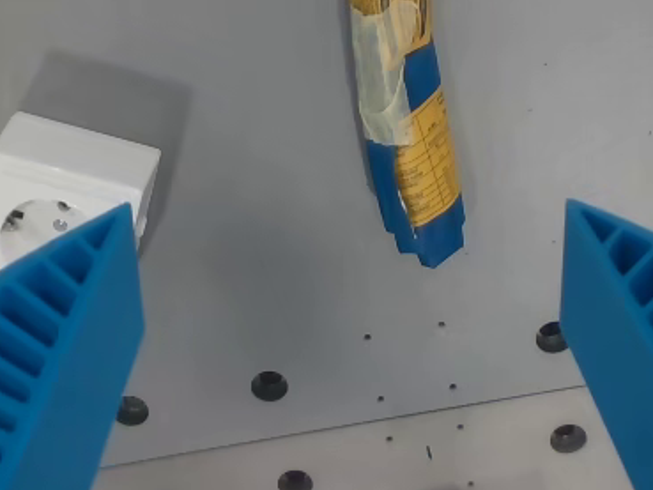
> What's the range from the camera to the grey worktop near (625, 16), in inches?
17.4 inches
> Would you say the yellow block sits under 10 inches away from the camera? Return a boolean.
not in view
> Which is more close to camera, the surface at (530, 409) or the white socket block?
the white socket block
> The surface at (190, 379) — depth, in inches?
20.7 inches
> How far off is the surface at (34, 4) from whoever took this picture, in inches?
17.4 inches
